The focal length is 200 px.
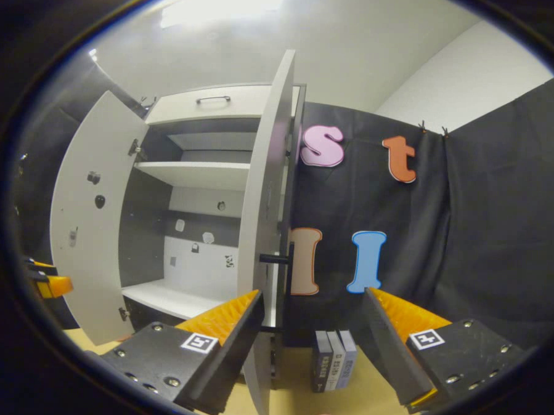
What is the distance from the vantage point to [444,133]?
2.592ft

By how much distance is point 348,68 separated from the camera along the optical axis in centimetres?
123.1

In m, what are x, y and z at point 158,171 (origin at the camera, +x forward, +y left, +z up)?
(0.565, 0.401, 0.133)

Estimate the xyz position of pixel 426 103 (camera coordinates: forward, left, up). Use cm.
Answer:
(94.0, -103.7, 88.6)

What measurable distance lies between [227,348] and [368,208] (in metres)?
0.80

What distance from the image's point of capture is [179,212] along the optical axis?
76.8cm

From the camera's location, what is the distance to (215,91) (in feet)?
1.68

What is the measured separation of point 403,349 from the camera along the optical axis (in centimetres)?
5.3

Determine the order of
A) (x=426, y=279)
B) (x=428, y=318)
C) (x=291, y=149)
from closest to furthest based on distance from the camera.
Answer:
(x=428, y=318), (x=291, y=149), (x=426, y=279)

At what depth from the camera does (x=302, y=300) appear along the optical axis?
0.73 metres

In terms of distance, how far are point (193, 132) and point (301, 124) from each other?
1.209 ft

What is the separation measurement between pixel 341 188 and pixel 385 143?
0.35 metres

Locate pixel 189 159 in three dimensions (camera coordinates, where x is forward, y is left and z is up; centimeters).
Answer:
(79.2, 39.2, 23.7)

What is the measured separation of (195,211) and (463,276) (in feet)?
3.93

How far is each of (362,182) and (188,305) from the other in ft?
2.79

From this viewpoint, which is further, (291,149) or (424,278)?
(424,278)

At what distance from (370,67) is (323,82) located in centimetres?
48.3

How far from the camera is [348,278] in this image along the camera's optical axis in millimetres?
736

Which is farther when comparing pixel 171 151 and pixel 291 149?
pixel 171 151

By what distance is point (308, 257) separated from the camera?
0.76 metres

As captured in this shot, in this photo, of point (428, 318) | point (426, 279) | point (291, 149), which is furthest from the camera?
point (426, 279)

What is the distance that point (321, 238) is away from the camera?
764mm

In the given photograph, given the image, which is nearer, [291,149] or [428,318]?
[428,318]
